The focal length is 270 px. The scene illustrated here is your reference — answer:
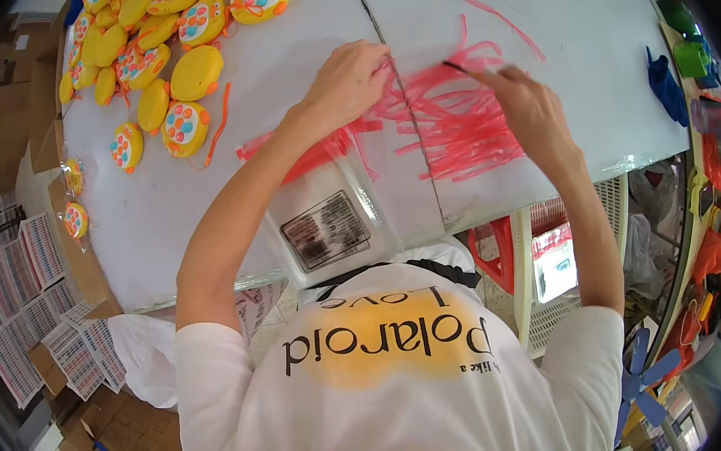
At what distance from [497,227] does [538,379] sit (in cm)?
53.0

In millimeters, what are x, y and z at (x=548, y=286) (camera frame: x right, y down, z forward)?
(481, 148, 543)

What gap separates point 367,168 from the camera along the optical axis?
30.5cm

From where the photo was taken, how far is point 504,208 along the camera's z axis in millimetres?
331

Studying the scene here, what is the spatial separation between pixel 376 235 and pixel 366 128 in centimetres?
13.6

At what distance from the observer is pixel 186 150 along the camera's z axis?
31.8 cm

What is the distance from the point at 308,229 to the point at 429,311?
0.200 m

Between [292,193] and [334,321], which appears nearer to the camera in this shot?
[334,321]

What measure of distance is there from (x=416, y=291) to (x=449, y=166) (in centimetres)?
16.9

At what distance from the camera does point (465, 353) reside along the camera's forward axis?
174mm

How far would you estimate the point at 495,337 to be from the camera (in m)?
0.195

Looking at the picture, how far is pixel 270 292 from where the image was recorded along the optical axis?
0.849m

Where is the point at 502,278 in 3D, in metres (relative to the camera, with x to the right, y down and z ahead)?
(0.423, 0.154, 0.706)

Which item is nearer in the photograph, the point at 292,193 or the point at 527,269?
the point at 292,193

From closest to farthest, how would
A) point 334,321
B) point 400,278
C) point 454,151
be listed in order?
point 334,321
point 400,278
point 454,151

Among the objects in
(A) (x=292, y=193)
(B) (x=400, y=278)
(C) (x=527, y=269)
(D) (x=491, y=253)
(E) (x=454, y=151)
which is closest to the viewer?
(B) (x=400, y=278)

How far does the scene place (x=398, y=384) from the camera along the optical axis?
0.545ft

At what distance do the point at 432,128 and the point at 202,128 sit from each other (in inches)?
12.26

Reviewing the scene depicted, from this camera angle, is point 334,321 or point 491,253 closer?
point 334,321

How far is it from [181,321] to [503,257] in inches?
28.42

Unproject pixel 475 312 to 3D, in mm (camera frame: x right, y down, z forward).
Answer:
(99, 73, 206)

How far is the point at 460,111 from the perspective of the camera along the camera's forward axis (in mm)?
296

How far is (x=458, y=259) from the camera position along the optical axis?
0.385 meters
